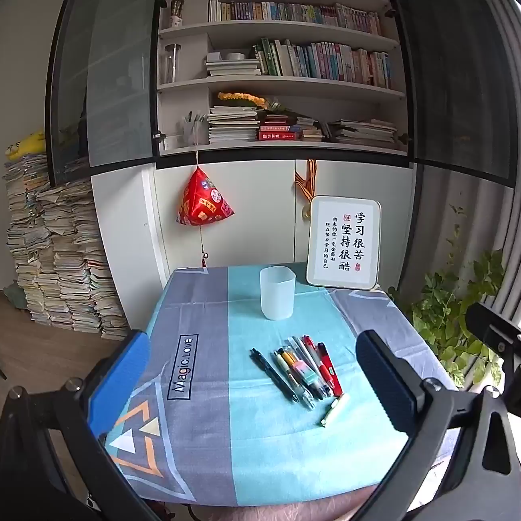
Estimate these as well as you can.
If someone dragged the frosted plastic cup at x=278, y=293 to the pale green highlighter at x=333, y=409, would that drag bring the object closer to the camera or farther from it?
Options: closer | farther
closer
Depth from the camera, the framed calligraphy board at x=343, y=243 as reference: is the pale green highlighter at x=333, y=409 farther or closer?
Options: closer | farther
closer
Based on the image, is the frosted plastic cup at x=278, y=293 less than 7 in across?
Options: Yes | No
Yes
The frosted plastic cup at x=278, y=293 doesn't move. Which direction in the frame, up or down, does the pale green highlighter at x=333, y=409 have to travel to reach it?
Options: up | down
up
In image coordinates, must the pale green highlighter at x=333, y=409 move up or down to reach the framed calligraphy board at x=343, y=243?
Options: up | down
up
